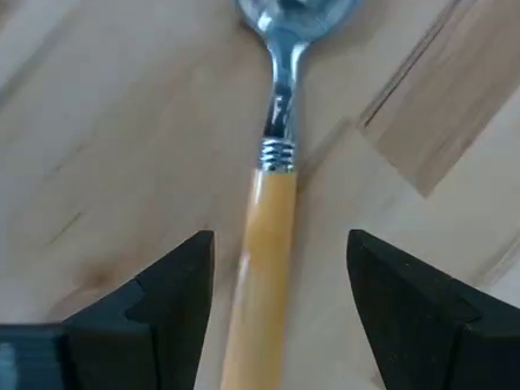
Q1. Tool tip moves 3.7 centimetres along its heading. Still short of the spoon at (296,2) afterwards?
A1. no

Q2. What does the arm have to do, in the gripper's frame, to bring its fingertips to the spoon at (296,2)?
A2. right 0.3 centimetres / up 6.7 centimetres / forward 2.1 centimetres

